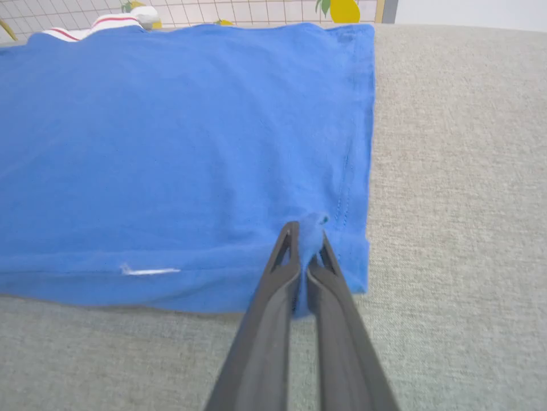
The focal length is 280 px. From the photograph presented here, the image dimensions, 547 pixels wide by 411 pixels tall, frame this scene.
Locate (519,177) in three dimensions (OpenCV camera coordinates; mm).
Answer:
(155, -18, 165)

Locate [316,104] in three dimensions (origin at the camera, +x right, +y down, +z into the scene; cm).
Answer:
(3.4, -7.9, 21.8)

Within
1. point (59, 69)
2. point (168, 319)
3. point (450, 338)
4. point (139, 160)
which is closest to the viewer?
point (450, 338)

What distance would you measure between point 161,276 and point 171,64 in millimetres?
218

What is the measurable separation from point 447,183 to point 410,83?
111 mm

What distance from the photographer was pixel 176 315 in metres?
0.148

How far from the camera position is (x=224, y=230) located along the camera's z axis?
0.537 ft

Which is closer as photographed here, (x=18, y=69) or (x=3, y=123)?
(x=3, y=123)

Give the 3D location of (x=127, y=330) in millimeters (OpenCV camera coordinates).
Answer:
(-74, 64, 148)

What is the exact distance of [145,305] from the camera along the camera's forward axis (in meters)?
0.152

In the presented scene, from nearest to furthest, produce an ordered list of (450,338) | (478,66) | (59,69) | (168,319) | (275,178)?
(450,338) → (168,319) → (275,178) → (478,66) → (59,69)

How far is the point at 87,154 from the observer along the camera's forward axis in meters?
0.213

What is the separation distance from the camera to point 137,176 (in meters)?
0.196

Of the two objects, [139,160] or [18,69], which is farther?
[18,69]

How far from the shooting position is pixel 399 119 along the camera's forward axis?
8.08 inches

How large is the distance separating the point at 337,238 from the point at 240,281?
54 mm

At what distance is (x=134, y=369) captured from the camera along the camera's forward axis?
0.458 feet

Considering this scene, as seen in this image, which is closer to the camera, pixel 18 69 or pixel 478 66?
pixel 478 66

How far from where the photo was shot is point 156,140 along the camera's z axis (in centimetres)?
21.5

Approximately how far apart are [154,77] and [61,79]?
0.099m

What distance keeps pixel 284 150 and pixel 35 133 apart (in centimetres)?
20.4

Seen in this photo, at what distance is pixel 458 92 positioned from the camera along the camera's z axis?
0.219m

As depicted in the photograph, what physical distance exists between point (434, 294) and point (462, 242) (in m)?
0.036
